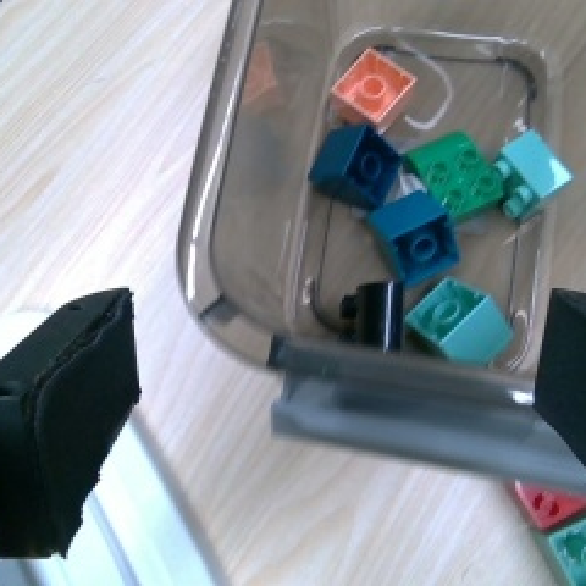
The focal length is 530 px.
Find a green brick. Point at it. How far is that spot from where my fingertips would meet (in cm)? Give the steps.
Where the fingertips would meet: at (335, 328), depth ~ 11.4 cm
Green brick: at (460, 179), depth ~ 26.4 cm
Ahead = object depth - fingertip depth = 26.4 - 11.4 = 15.0 cm
Right of the fingertips ~ 7.5 cm
Down from the fingertips ~ -6.4 cm
Straight-line distance = sqrt(ahead**2 + right**2 + down**2) = sqrt(15.0**2 + 7.5**2 + (-6.4)**2) = 18.0 cm
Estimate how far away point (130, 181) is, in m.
0.307
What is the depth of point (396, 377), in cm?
14.3
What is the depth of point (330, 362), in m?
0.145
